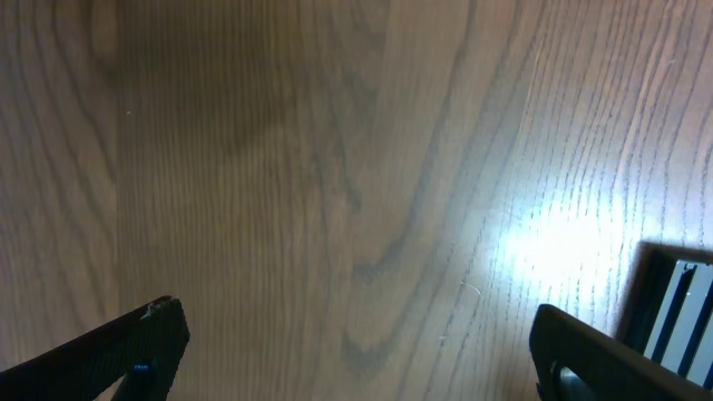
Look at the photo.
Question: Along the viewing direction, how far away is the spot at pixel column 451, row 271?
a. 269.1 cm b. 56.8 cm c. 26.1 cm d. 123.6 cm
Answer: c. 26.1 cm

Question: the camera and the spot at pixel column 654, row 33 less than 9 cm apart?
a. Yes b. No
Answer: b. No

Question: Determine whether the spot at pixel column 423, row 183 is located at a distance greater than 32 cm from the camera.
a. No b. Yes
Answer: a. No

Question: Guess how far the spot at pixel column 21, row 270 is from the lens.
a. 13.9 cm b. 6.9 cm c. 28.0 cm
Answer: c. 28.0 cm

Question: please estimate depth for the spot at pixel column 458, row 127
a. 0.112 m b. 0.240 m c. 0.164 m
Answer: b. 0.240 m

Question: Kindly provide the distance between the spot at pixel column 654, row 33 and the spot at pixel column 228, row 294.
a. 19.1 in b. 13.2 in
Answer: b. 13.2 in

